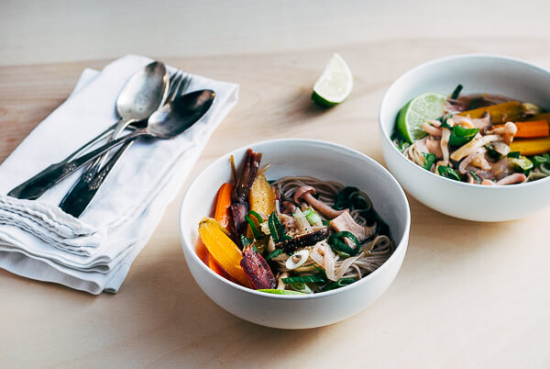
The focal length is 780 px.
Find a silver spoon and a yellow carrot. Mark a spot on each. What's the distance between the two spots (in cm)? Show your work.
Silver spoon: at (155, 128), depth ≈ 63.5 cm
Yellow carrot: at (223, 249), depth ≈ 51.7 cm
Offset in the image plane ≈ 10.8 cm
Depth offset = 63.5 − 51.7 = 11.8 cm
Distance = √(offset in the image plane² + depth offset²) = √(10.8² + 11.8²) = 16.0 cm
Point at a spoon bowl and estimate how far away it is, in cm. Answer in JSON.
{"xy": [180, 114], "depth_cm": 64.7}
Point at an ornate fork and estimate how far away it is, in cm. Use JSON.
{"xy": [100, 174], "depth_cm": 59.3}
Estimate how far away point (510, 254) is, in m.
0.56
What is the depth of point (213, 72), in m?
0.73
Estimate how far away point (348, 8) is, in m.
0.82
